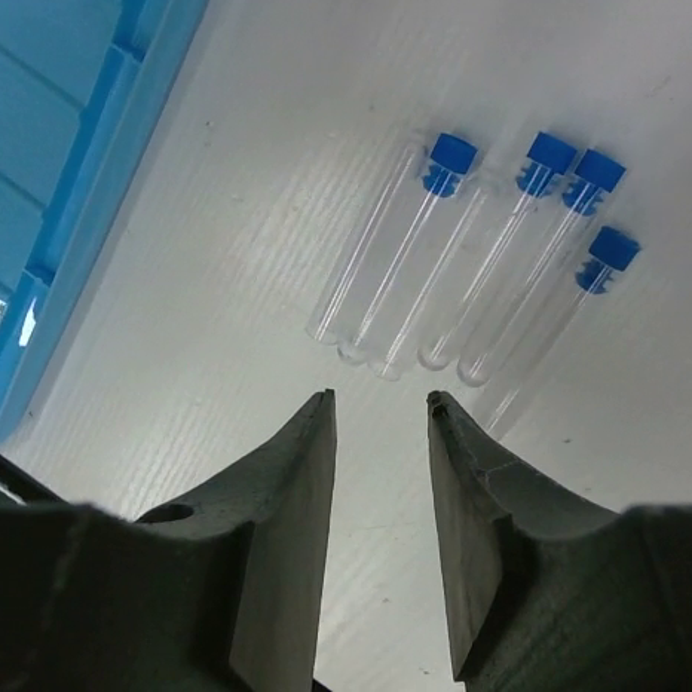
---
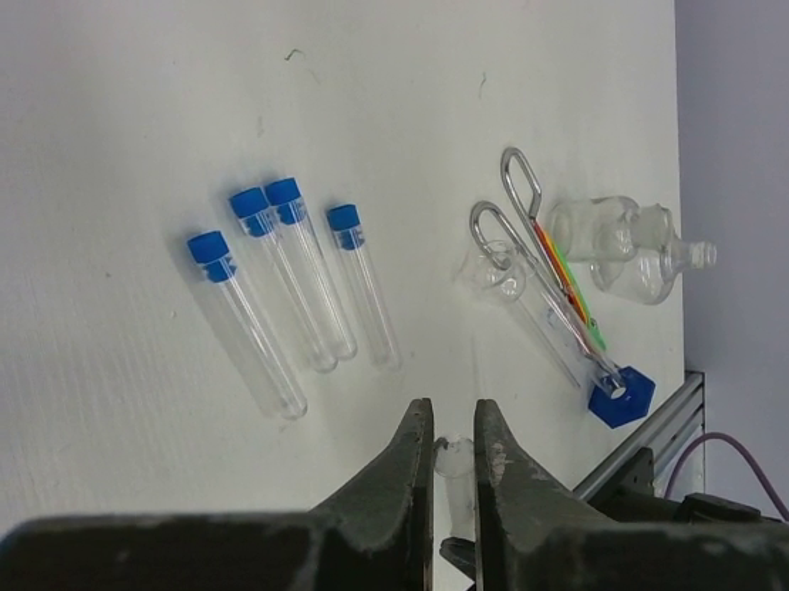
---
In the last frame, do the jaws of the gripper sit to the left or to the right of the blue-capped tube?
right
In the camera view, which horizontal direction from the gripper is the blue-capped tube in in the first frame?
right
